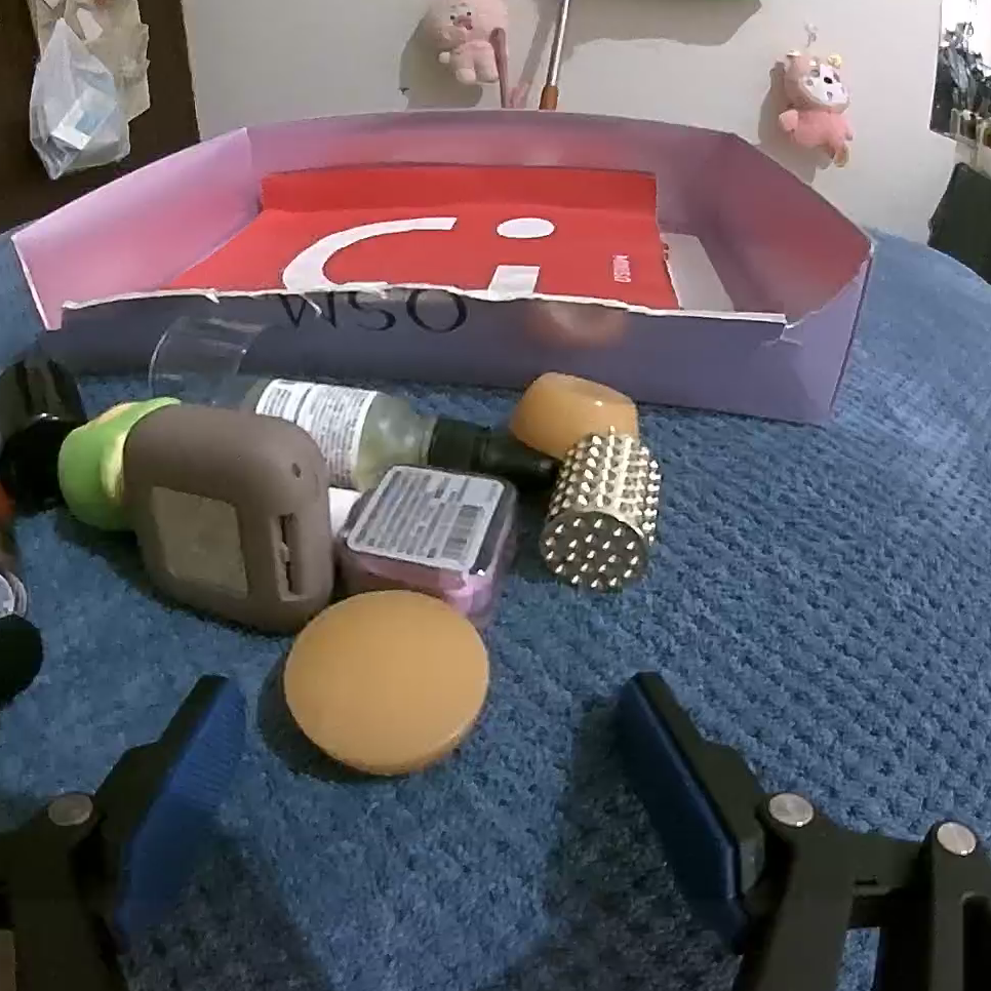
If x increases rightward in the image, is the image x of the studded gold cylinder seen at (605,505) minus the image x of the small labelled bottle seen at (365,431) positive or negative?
Positive.
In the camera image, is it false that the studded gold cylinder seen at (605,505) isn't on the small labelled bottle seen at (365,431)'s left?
No.
